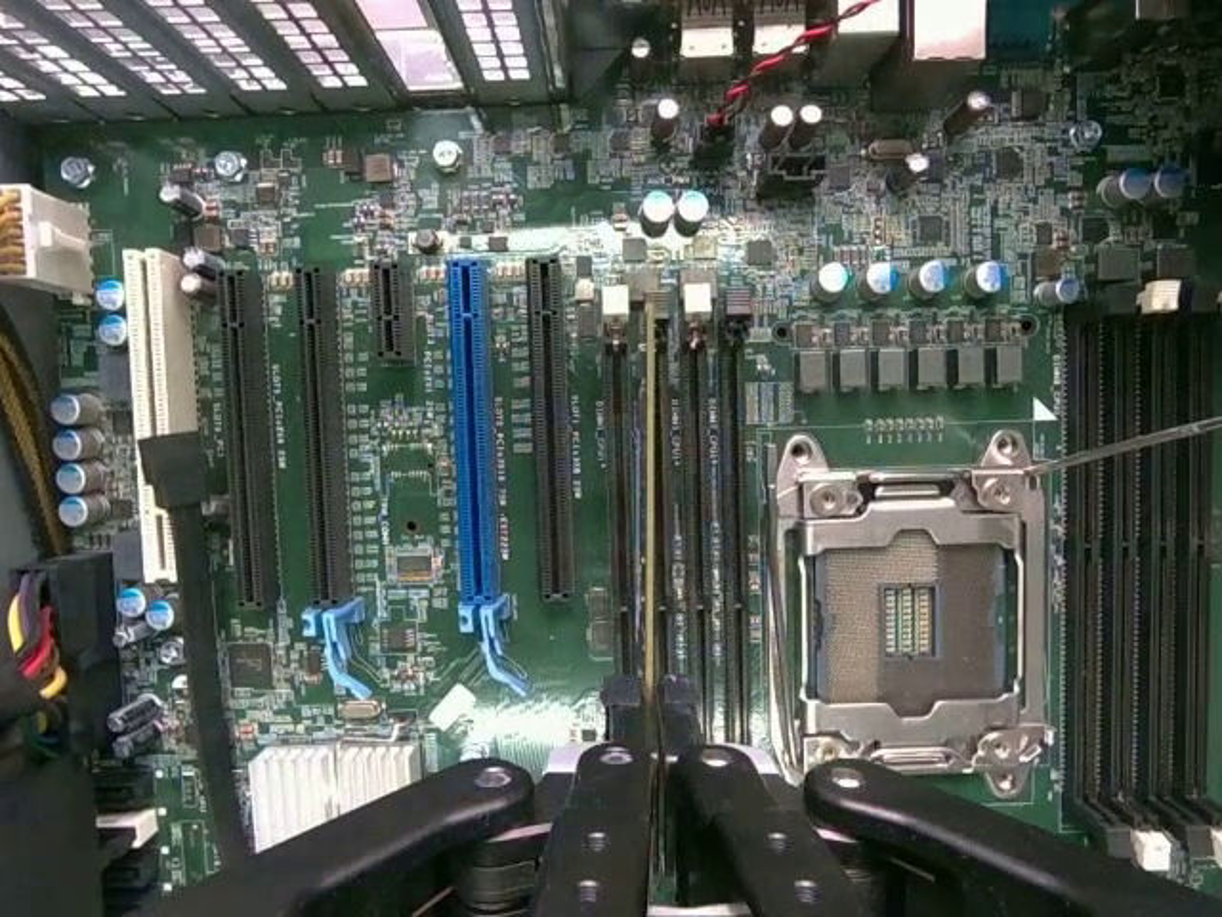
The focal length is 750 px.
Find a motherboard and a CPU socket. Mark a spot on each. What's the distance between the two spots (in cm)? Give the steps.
Motherboard: pixel (579, 392), depth: about 20.4 cm
CPU socket: pixel (909, 591), depth: about 20.3 cm
Offset in the image plane: about 10.5 cm
Depth offset = 20.4 - 20.3 = 0.1 cm
Total distance = sqrt(offset in the image plane^2 + depth offset^2) = sqrt(10.5^2 + 0.1^2) = 10.5 cm
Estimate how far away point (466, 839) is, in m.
0.091
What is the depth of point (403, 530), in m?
0.206
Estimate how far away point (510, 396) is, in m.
0.204
